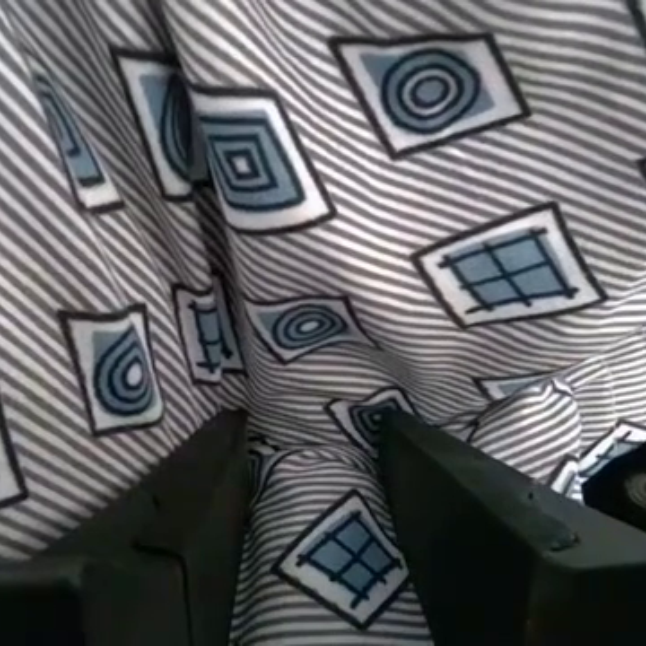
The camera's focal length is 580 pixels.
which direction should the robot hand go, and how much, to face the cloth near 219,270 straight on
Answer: 16 mm to the left, then 34 mm up
